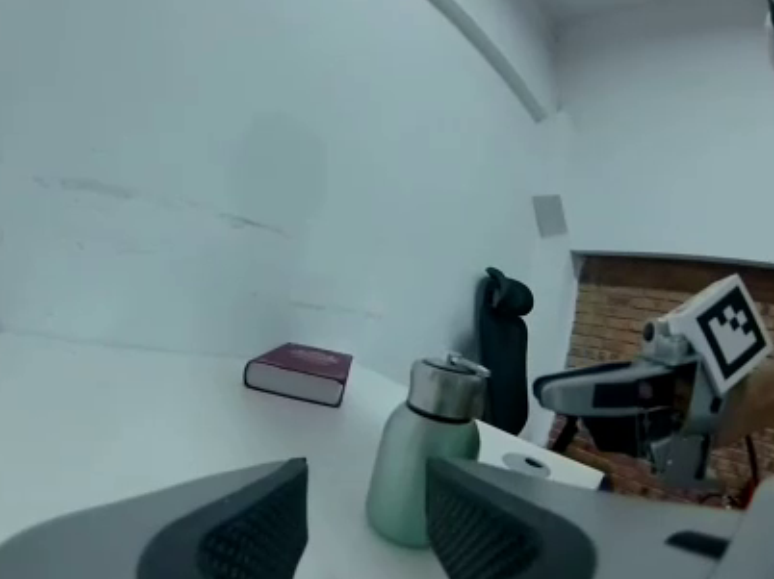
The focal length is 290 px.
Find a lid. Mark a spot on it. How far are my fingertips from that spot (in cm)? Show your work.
Where the fingertips would meet: pixel (387, 450), depth ≈ 11.0 cm
Lid: pixel (447, 387), depth ≈ 18.1 cm
Ahead = object depth - fingertip depth = 18.1 - 11.0 = 7.1 cm
Right of the fingertips ≈ 4.4 cm
Down from the fingertips ≈ -0.8 cm
Total distance = √(ahead² + right² + down²) = √(7.1² + 4.4² + (-0.8)²) = 8.4 cm
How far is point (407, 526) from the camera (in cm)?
17.5
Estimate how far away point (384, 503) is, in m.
0.184
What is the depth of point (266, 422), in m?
0.342
